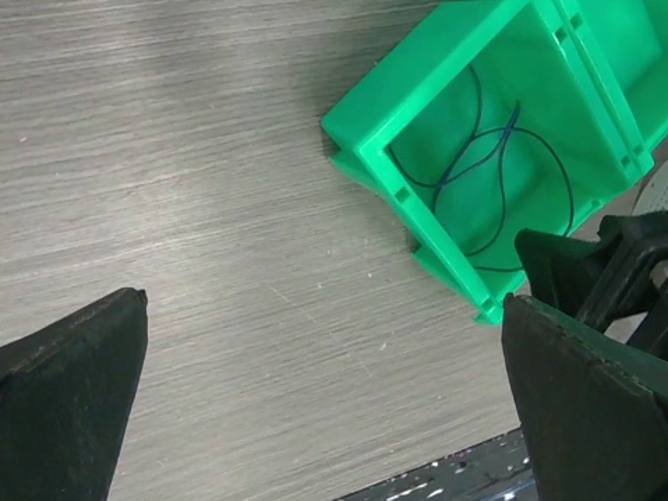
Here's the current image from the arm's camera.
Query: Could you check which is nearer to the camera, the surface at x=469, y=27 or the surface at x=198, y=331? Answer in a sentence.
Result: That's the surface at x=469, y=27.
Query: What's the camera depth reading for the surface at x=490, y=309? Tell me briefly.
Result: Depth: 33.1 centimetres.
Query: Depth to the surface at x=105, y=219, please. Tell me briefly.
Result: Depth: 31.3 centimetres.
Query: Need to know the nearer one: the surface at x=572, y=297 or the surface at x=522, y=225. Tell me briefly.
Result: the surface at x=572, y=297
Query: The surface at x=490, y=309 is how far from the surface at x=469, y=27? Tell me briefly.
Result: 14.8 centimetres or so.
